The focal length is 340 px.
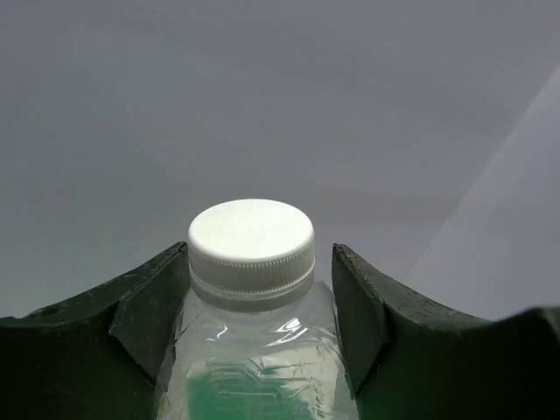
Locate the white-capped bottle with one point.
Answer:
(252, 232)

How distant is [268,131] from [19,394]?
0.35 meters

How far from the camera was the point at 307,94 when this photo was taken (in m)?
0.38

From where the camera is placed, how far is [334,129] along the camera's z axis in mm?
425

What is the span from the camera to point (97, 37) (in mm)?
257

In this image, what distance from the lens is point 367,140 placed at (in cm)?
46.6

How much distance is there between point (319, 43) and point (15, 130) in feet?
0.93

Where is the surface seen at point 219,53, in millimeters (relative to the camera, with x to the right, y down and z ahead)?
(-49, -143, 307)

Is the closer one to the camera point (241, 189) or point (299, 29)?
point (299, 29)

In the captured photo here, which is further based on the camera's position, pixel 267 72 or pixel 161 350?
pixel 267 72

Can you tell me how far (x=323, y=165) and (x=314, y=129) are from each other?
6.2 cm

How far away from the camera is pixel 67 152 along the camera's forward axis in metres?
0.29

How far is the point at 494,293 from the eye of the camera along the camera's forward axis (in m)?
0.65

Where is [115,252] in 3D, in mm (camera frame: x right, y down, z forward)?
(-175, 43, 379)

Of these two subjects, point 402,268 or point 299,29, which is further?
point 402,268

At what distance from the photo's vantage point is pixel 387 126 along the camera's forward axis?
1.533ft

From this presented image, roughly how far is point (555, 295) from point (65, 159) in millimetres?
739

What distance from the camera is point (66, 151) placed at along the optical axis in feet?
0.96
